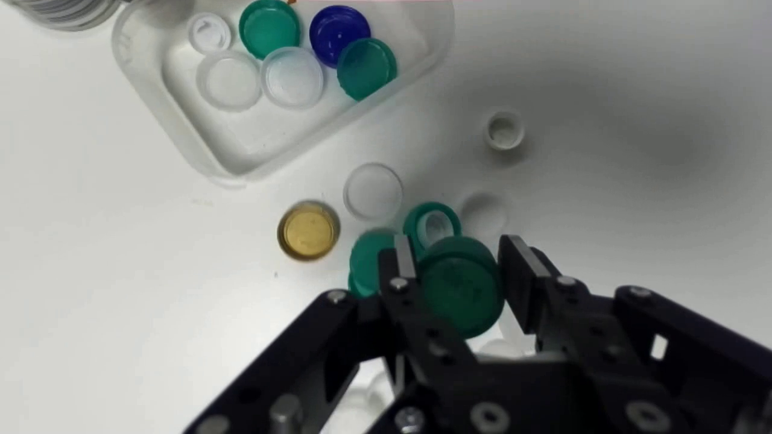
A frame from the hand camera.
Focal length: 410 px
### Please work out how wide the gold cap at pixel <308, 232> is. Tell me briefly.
Looks like 4.2 centimeters.

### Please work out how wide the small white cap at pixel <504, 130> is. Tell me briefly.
Looks like 2.8 centimeters.

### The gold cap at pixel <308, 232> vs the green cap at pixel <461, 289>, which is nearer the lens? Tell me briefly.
The green cap is the nearer one.

